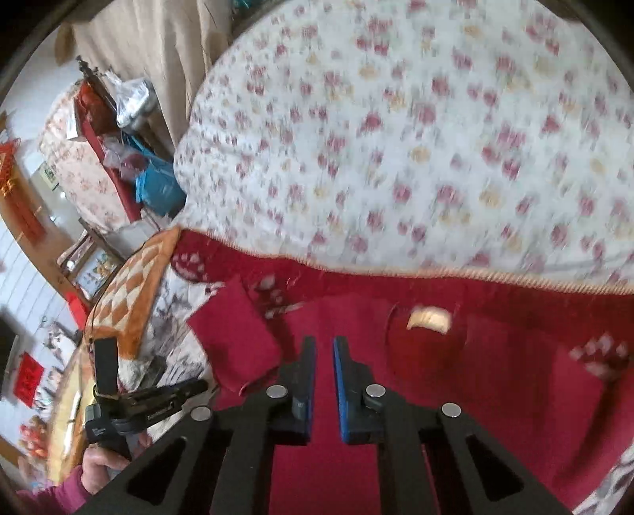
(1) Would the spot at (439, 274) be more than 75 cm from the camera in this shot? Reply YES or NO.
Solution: NO
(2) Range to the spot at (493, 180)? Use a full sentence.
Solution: The spot at (493, 180) lies at roughly 21.4 cm from the camera.
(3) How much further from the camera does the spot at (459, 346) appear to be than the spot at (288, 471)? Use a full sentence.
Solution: The offset in depth of the spot at (459, 346) relative to the spot at (288, 471) is 3.3 cm.
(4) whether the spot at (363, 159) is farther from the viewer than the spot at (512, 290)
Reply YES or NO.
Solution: YES
